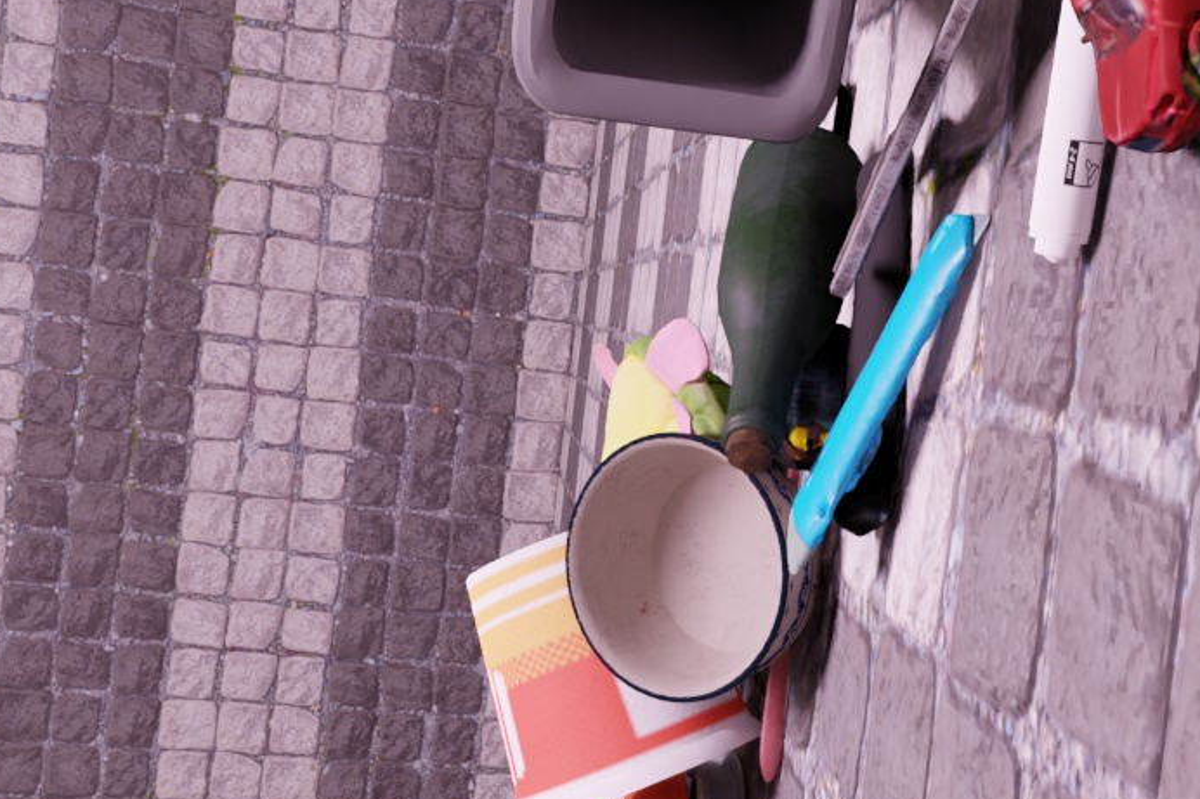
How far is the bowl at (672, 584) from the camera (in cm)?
70.4
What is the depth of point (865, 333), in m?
0.607
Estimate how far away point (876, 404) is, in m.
0.554
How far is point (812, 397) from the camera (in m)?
0.665
